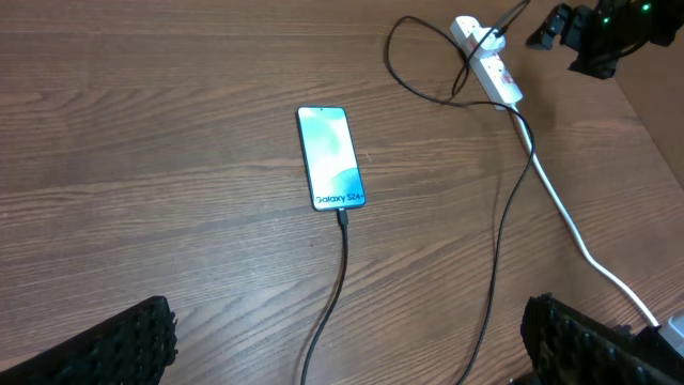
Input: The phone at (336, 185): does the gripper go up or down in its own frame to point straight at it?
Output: down
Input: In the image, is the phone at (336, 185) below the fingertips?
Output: no
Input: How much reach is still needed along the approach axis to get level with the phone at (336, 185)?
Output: 36.2 centimetres
